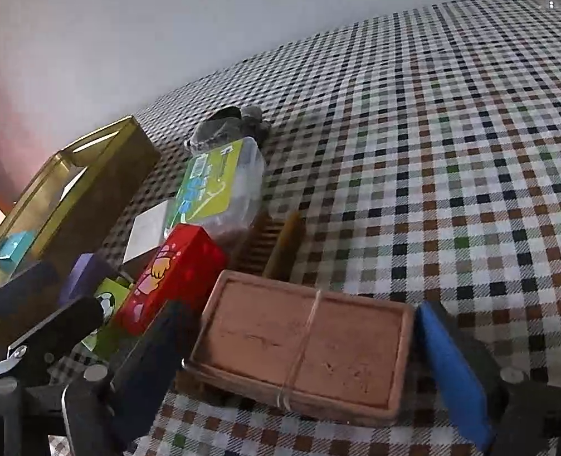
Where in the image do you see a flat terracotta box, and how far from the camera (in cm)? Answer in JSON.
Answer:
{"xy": [303, 352], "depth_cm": 10.5}

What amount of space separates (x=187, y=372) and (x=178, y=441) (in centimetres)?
4.5

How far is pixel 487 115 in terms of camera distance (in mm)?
174

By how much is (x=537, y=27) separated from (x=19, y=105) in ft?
3.280

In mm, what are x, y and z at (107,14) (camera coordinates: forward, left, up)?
(445, 303, 356)

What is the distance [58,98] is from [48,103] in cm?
4.3

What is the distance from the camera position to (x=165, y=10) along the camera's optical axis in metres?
0.434

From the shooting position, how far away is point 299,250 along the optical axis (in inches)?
6.60

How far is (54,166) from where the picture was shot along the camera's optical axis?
1.277ft

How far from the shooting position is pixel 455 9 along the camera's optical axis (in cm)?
31.4

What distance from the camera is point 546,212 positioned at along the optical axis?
11.7 cm

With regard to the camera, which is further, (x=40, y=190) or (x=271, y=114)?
(x=40, y=190)

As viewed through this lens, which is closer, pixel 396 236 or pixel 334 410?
pixel 334 410

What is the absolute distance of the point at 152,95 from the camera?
562mm

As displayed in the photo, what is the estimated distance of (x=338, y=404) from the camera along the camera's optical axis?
0.092 meters

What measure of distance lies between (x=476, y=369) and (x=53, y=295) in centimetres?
28.1

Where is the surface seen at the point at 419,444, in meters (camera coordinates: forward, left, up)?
(0.088, -0.043, -0.071)

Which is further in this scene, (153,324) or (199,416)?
(199,416)
